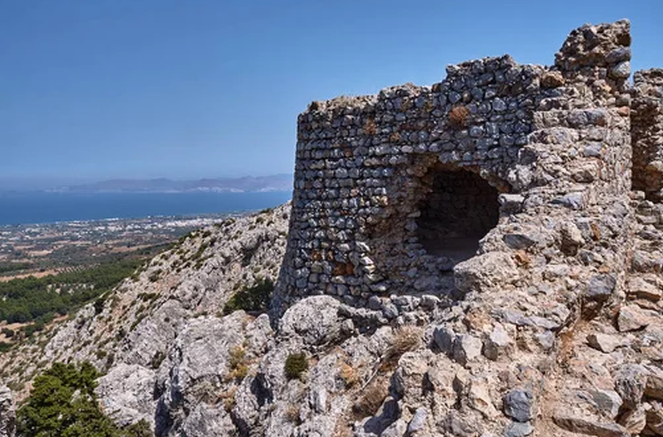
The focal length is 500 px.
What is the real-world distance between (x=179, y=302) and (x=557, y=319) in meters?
19.5

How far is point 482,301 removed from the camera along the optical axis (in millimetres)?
4639

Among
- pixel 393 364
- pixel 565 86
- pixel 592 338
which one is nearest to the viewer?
pixel 592 338

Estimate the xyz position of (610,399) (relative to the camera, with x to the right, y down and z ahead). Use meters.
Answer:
(2.25, 1.45, 4.00)

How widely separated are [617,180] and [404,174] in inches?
135

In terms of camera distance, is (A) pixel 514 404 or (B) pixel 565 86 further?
(B) pixel 565 86

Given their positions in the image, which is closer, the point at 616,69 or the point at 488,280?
the point at 488,280

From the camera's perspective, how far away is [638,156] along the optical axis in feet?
30.7

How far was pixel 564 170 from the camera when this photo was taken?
6.57 m

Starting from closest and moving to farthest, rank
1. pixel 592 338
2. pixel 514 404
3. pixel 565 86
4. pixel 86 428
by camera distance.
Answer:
pixel 514 404 < pixel 592 338 < pixel 565 86 < pixel 86 428

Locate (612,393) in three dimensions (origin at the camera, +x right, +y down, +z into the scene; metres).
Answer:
(2.29, 1.43, 4.05)

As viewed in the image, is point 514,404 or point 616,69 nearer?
point 514,404

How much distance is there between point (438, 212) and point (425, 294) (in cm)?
405

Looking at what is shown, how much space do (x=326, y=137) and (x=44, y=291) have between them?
7816 centimetres

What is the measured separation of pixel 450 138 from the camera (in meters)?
8.64

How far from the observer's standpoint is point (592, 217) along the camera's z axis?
591 centimetres

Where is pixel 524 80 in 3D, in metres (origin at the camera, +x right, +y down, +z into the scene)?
(3.02, -2.16, 7.85)

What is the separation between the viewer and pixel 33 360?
99.1ft

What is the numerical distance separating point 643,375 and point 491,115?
16.2 ft

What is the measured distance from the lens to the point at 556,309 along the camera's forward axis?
4608 mm

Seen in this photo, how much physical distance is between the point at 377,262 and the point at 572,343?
16.3ft

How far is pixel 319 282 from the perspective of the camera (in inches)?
399

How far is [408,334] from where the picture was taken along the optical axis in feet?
22.8
